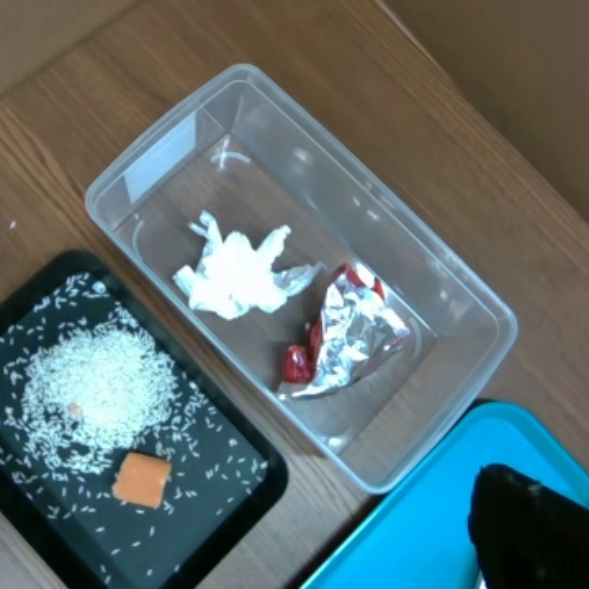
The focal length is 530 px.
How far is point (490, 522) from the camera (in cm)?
9.0
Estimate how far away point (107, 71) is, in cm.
52.6
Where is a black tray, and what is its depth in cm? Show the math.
Location: (170, 540)
Endpoints: (11, 521), (189, 357)
Span in the image = √((189 − 11)² + (521 − 357)²) = 242 px
Actual span ≈ 19.8 cm
Depth = focal length × actual span ÷ span in the image = 530 × 19.8 ÷ 242 = 43.4 cm
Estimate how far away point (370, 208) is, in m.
0.450
